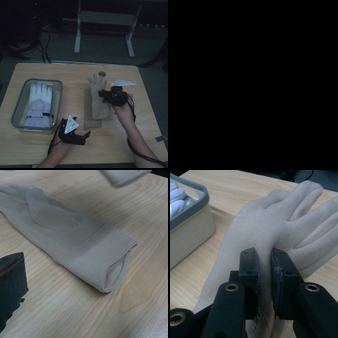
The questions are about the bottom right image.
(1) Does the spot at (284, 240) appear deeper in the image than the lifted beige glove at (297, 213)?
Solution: No.
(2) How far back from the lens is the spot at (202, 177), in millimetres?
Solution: 502 millimetres, roughly.
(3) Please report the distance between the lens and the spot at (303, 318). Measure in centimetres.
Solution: 6.6 centimetres.
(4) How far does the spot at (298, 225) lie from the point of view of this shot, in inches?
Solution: About 5.1 inches from the camera.
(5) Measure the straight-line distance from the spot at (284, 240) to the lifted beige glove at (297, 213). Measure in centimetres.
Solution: The distance is about 4.2 centimetres.
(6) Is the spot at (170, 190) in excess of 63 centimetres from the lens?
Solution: No.
